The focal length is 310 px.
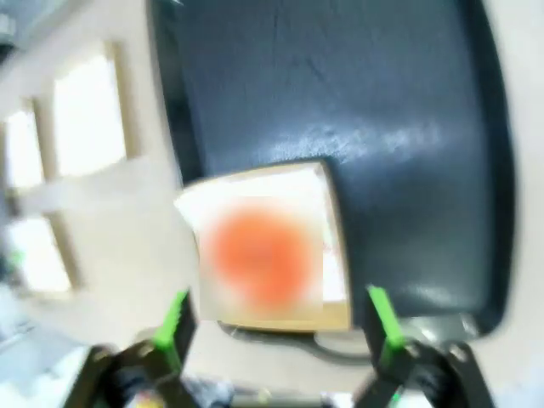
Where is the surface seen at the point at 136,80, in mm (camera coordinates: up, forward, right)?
(144, 297, -150)

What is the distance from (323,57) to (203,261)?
212 millimetres

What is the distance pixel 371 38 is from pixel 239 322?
288 mm

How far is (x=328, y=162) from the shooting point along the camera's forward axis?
252mm

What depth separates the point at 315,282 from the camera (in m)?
0.254

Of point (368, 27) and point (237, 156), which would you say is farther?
point (237, 156)

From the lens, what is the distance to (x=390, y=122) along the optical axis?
0.226 metres

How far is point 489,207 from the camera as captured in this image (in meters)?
0.213

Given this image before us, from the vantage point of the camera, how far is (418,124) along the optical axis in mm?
219

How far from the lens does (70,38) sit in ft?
1.033

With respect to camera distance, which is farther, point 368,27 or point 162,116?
point 162,116

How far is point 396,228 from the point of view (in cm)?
24.8

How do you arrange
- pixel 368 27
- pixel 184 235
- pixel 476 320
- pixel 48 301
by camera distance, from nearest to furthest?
pixel 368 27 → pixel 476 320 → pixel 184 235 → pixel 48 301

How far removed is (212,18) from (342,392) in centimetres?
43.0

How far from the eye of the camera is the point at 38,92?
36.5cm

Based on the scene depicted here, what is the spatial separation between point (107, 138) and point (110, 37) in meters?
0.127

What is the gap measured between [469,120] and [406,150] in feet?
0.197

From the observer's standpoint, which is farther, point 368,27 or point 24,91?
point 24,91

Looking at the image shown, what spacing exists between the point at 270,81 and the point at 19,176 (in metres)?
0.526

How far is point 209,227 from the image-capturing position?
0.896 ft

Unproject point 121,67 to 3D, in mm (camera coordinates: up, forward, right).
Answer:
(165, 299, -173)

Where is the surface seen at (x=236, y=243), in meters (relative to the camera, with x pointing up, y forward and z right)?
(-0.028, 0.265, -0.031)

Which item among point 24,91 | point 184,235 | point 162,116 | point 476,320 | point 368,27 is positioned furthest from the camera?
point 24,91
